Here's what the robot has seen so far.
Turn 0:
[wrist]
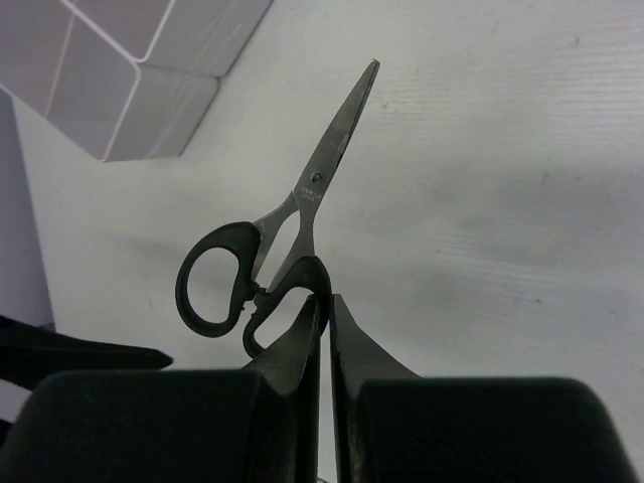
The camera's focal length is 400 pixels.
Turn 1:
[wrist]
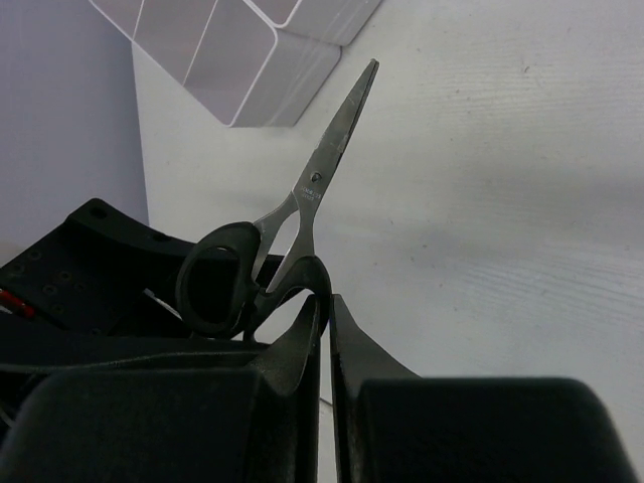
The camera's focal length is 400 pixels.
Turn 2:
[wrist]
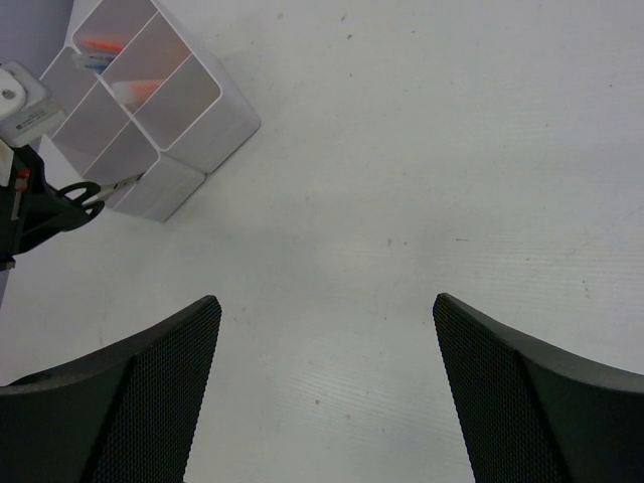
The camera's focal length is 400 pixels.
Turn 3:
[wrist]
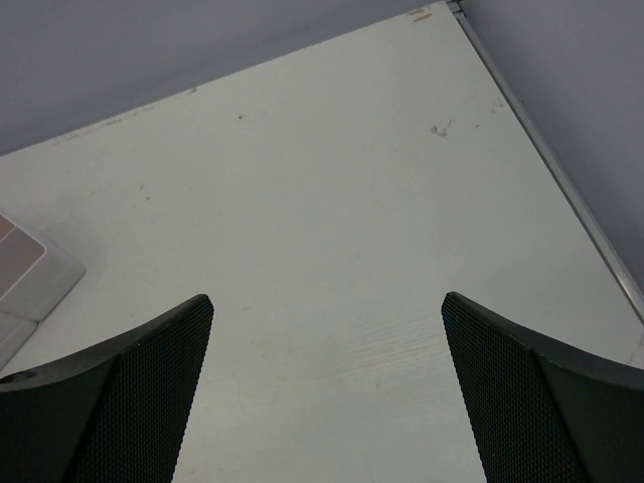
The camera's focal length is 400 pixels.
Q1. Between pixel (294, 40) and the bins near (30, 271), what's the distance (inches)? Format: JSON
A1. {"estimate_in": 21.1}

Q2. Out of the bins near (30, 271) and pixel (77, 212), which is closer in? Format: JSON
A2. {"estimate": "bins near (30, 271)"}

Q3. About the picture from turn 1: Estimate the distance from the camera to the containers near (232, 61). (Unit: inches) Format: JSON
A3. {"estimate_in": 12.9}

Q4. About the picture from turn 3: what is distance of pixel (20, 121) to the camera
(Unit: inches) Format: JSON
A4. {"estimate_in": 27.7}

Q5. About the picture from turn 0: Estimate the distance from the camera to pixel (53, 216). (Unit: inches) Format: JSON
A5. {"estimate_in": 20.7}

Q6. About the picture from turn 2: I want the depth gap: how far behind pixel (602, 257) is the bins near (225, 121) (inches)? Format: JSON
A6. {"estimate_in": 5.2}

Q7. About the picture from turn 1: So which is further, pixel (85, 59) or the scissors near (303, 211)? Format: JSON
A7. {"estimate": "pixel (85, 59)"}

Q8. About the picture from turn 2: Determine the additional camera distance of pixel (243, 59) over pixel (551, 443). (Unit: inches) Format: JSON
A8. {"estimate_in": 16.4}

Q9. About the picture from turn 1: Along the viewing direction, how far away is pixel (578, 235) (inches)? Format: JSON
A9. {"estimate_in": 9.2}

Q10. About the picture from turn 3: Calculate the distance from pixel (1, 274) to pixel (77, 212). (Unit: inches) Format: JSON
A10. {"estimate_in": 5.6}

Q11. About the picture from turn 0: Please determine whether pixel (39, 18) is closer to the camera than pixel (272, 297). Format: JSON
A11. {"estimate": false}

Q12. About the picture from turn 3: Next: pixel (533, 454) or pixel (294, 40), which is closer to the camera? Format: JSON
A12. {"estimate": "pixel (533, 454)"}

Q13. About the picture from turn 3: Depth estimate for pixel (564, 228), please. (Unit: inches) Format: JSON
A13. {"estimate_in": 17.3}

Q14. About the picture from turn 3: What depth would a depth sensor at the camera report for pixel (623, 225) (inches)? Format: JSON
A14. {"estimate_in": 16.7}

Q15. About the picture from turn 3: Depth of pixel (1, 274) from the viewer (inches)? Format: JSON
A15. {"estimate_in": 20.1}

